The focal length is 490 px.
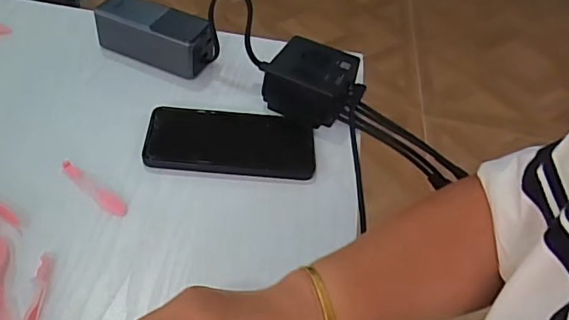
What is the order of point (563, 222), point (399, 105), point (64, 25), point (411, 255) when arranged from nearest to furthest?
point (563, 222), point (411, 255), point (64, 25), point (399, 105)

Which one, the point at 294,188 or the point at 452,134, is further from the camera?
the point at 452,134

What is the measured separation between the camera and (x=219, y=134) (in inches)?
18.62

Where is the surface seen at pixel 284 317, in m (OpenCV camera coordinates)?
(-0.001, 0.089, 0.286)

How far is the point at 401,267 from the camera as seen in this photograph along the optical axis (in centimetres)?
33.5

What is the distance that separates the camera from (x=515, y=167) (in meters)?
0.361

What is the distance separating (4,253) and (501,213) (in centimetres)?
36.3

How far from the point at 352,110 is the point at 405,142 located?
6.2 cm

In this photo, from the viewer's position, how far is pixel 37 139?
0.552m

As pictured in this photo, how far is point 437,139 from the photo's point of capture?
188.9 centimetres

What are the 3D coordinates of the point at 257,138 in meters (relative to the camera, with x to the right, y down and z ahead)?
(-0.027, -0.021, 0.480)

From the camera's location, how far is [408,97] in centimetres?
195.2

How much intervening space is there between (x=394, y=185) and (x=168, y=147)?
3.785 ft

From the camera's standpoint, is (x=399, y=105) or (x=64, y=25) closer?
(x=64, y=25)

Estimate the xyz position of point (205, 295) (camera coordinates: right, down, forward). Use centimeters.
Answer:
(-4.5, 7.6, 27.9)

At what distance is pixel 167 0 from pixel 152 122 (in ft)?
6.151

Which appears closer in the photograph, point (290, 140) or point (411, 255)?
point (411, 255)

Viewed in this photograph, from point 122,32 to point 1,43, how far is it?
0.150m

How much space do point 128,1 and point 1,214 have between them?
0.279 meters

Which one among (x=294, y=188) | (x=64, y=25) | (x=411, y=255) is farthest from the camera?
(x=64, y=25)

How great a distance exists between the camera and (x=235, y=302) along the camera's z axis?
285mm

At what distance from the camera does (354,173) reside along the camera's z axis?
47.6 centimetres

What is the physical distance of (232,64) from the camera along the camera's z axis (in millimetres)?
567
